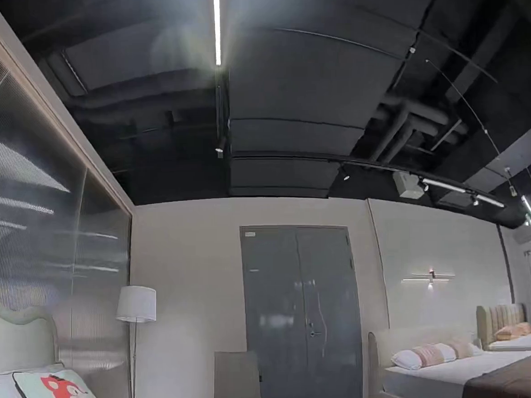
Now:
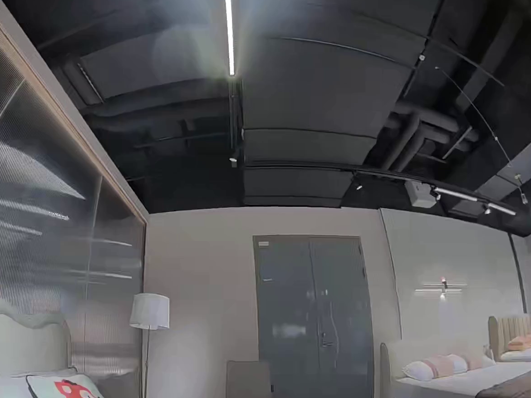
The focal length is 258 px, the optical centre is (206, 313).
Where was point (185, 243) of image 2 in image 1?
[172, 234]
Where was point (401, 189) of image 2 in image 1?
[389, 180]
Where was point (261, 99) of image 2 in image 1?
[247, 90]
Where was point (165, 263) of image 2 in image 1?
[151, 255]
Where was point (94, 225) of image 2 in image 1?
[79, 218]
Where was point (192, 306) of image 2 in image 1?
[179, 297]
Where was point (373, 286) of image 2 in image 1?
[360, 276]
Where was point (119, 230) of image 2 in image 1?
[105, 222]
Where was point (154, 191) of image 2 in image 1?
[140, 183]
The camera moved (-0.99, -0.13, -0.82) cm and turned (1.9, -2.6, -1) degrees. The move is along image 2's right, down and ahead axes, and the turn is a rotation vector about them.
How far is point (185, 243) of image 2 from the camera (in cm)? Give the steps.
Match in image 1: (172, 234)
Lens distortion: small
Without the rotation = (172, 234) rotated by (-1.9, 2.6, 1) degrees = (185, 243)
Shift in x = 185 - 185 = 0 px, too small to triangulate
Depth by eye: about 315.8 cm
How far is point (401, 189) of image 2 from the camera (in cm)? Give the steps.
Match in image 1: (389, 180)
Lens distortion: too large to triangulate
Depth by eye: about 293.2 cm
